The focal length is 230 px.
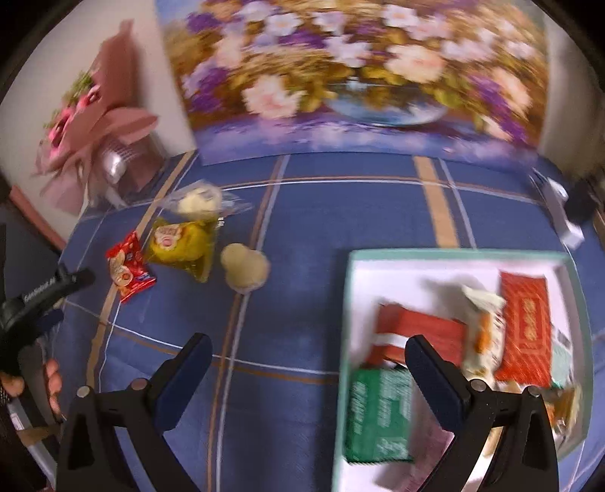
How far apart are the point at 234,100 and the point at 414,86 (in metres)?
0.252

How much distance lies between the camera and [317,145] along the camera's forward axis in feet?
1.017

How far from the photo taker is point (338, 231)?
0.787 feet

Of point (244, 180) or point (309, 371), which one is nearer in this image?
point (309, 371)

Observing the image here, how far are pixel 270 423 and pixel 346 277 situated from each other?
146 mm

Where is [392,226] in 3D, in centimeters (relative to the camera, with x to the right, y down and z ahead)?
(9.2, -4.2, 23.3)

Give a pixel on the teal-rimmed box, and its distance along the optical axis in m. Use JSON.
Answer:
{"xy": [453, 256], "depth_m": 0.180}

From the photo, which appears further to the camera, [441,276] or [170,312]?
[170,312]

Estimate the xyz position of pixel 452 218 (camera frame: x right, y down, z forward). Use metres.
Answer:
(0.169, -0.055, 0.225)

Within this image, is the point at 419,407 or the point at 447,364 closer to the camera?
the point at 447,364

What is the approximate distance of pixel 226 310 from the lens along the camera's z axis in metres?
0.215

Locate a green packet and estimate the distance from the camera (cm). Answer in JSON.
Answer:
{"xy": [379, 413], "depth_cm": 12.4}

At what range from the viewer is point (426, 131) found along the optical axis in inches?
10.04

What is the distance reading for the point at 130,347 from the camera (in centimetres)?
20.7

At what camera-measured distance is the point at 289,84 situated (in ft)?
0.790

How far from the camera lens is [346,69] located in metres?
0.213

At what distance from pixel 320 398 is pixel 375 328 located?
2.86 inches

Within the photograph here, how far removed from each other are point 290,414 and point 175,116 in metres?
0.525

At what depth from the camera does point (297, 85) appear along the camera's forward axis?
241 millimetres
